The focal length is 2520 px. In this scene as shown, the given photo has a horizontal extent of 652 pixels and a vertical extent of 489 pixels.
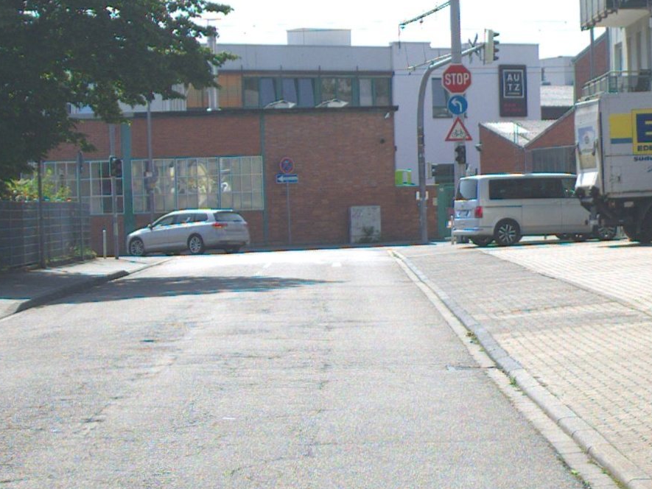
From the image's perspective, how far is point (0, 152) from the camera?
4932 centimetres

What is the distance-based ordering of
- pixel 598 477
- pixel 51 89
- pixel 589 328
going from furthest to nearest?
pixel 51 89 > pixel 589 328 > pixel 598 477

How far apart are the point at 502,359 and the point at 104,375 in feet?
12.6

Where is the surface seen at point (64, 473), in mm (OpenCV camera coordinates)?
(-1478, 1288, 14321)

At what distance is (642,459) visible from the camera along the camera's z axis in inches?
556

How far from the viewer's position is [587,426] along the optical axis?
16584 mm

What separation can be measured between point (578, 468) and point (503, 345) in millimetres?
11036

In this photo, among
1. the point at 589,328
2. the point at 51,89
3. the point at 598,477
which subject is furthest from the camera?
the point at 51,89

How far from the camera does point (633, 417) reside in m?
16.7

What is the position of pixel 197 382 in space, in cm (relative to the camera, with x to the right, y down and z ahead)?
(-107, 114, 2099)

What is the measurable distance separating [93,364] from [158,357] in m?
1.00

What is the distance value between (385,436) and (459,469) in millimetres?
1956

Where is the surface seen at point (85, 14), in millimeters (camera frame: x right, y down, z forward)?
(-4745, -4513, 50047)

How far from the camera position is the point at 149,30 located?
50775mm

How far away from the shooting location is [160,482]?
1395cm

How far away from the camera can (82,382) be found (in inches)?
847

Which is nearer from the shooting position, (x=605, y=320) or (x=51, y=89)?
(x=605, y=320)

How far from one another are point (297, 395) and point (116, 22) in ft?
103

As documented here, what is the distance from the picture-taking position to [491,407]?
18227mm

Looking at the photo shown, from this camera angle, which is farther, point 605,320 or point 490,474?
point 605,320

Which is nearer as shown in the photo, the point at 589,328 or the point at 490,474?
the point at 490,474

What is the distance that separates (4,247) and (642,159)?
671 inches

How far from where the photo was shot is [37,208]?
56.0 meters
